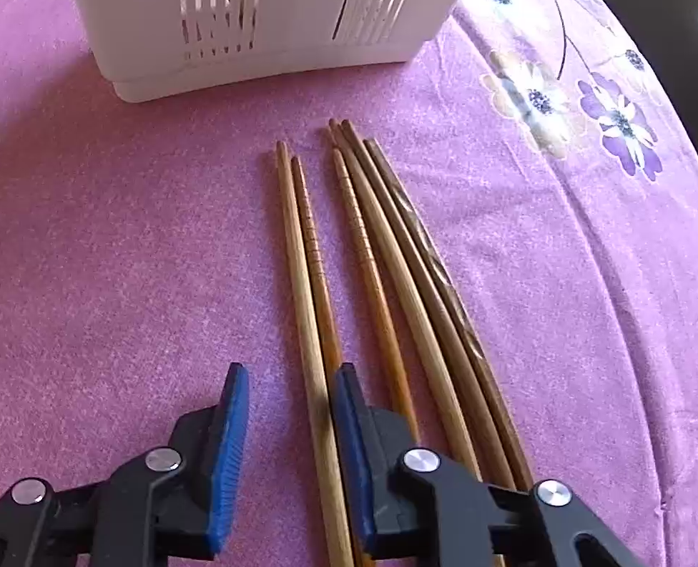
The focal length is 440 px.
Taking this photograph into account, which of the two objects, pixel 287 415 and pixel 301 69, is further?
pixel 301 69

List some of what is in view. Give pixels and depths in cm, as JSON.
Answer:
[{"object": "palest chopstick", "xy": [312, 332], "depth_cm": 13.6}, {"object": "bench", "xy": [8, 246], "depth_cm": 11.8}]

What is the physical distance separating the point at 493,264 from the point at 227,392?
110 mm

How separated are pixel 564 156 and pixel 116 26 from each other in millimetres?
195

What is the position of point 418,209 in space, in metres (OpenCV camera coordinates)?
(0.026, -0.027, 0.160)

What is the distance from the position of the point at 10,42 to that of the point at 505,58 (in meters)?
0.24

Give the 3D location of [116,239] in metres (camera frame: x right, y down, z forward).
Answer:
(-0.076, -0.014, 0.129)

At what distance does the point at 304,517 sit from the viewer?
125 mm

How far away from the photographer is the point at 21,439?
0.11 metres

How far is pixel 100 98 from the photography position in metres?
0.14

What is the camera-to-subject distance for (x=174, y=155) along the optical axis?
141 millimetres

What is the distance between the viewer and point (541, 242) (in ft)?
0.57

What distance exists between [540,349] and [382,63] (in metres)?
0.14

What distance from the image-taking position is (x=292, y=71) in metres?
0.16

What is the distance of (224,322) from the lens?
133mm

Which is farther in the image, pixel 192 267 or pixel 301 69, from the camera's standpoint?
pixel 301 69

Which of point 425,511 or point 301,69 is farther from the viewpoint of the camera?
point 301,69

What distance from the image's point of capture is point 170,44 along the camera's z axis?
118 millimetres
